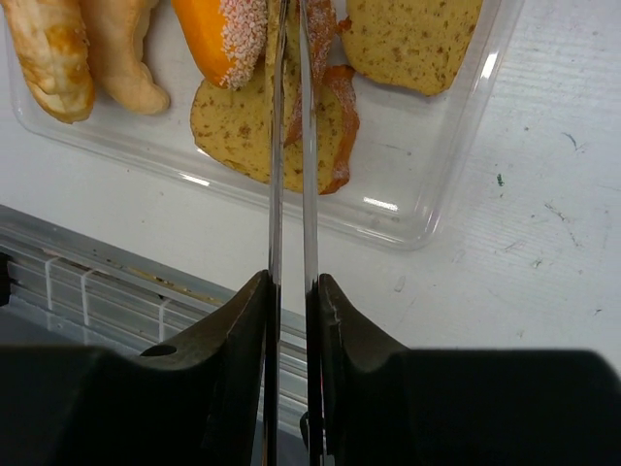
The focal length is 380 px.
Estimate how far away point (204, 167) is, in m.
0.316
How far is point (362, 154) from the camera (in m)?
0.273
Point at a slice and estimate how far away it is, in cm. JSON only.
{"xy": [410, 44], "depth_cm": 21.9}
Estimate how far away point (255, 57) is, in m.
0.215
